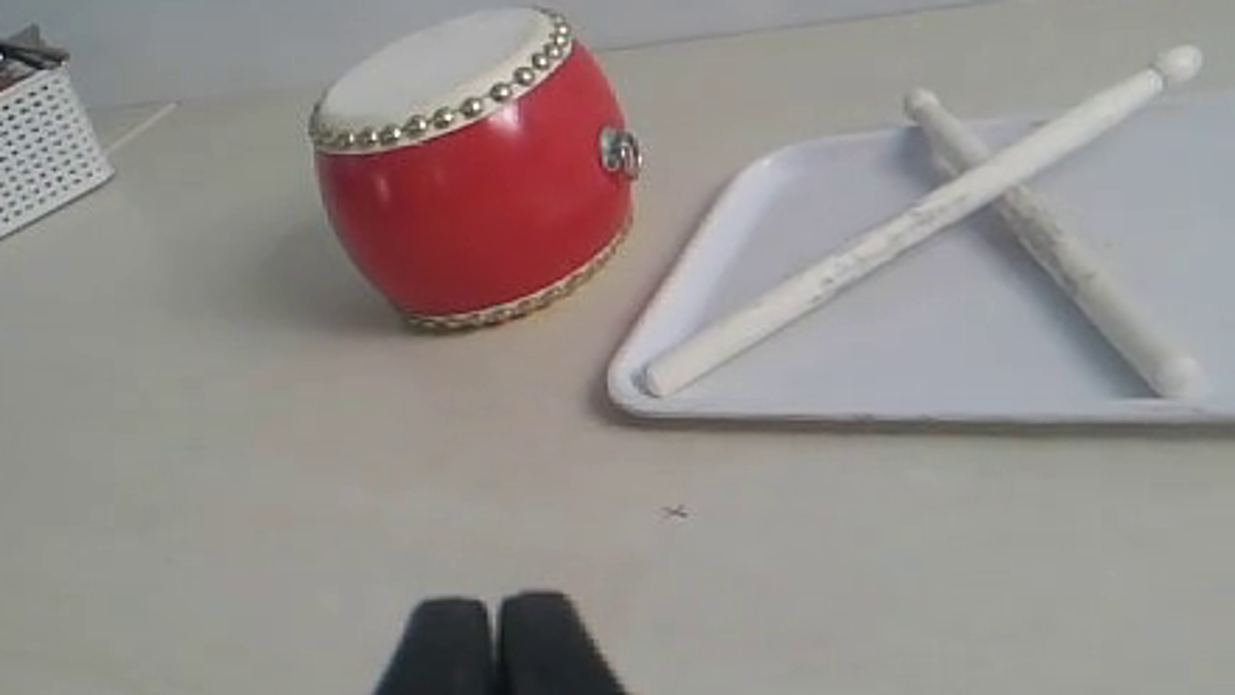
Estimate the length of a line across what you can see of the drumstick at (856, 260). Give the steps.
Actual size ≈ 23.2 cm
Edges: (645, 387), (1200, 55)
Apparent size = sqrt((1200 - 645)^2 + (387 - 55)^2) = 647 px
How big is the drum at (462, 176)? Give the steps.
Actual size ≈ 13.4 cm
Edges: (342, 237), (615, 101)
Apparent size = sqrt((615 - 342)^2 + (237 - 101)^2) = 305 px
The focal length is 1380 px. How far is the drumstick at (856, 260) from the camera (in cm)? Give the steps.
Depth = focal length * actual size / apparent size = 1380 * 23.2 / 647 = 49.5 cm
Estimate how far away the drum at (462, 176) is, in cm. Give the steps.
Depth = focal length * actual size / apparent size = 1380 * 13.4 / 305 = 60.6 cm
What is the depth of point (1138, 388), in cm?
42.3
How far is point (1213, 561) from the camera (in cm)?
36.2
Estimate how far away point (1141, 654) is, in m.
0.347
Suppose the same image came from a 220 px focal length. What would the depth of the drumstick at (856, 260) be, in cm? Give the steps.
Depth = focal length * actual size / apparent size = 220 * 23.2 / 647 = 7.9 cm
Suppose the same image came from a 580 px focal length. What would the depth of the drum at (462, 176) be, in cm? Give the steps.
Depth = focal length * actual size / apparent size = 580 * 13.4 / 305 = 25.5 cm
